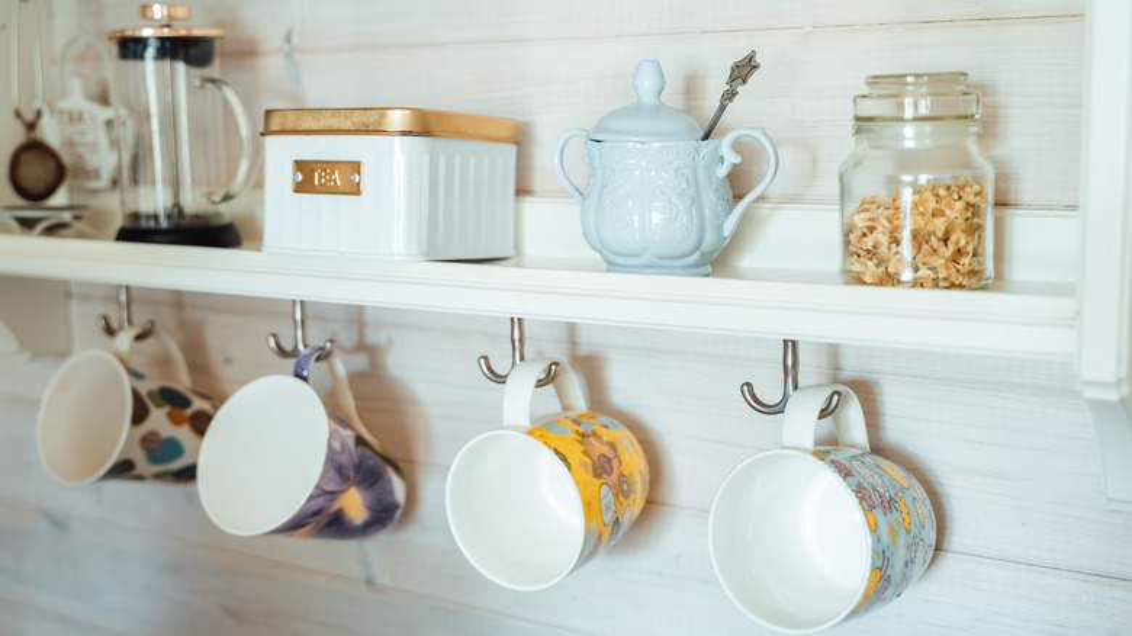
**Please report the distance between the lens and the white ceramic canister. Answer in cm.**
98.3cm

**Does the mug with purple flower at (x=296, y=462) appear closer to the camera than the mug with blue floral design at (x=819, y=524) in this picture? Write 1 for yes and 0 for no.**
0

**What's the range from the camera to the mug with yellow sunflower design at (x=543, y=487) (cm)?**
105.5cm

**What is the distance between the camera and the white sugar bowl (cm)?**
92.0cm

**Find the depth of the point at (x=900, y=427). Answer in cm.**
98.2cm

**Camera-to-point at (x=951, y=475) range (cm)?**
97.1cm

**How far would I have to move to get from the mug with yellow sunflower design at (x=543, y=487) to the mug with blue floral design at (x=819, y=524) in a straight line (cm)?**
17.3cm

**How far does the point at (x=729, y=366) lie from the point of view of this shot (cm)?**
103.2cm

